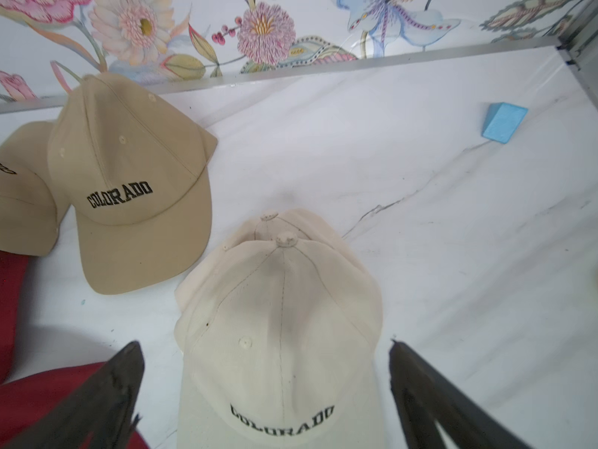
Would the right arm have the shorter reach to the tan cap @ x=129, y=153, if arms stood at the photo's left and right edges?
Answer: No
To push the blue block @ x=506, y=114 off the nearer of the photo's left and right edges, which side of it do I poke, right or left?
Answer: Left
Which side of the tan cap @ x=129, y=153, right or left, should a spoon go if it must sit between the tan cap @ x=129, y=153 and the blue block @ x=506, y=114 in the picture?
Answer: Right
